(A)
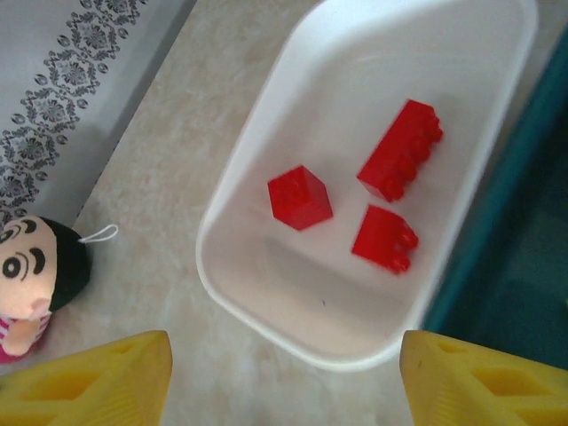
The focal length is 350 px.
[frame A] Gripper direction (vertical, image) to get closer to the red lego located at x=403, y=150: up.
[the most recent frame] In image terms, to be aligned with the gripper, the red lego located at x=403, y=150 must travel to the left.
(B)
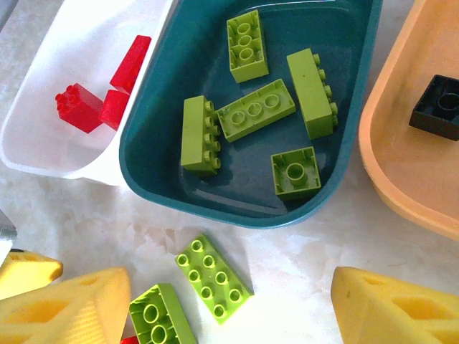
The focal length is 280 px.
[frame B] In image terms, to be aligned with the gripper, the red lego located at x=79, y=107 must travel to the right.
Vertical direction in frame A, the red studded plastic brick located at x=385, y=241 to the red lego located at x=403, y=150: up.
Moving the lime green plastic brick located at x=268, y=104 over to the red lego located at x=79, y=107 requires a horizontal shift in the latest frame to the left.
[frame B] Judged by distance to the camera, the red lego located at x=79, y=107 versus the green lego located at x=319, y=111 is farther.
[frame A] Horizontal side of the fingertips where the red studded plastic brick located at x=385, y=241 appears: right
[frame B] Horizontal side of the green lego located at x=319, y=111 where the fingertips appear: left
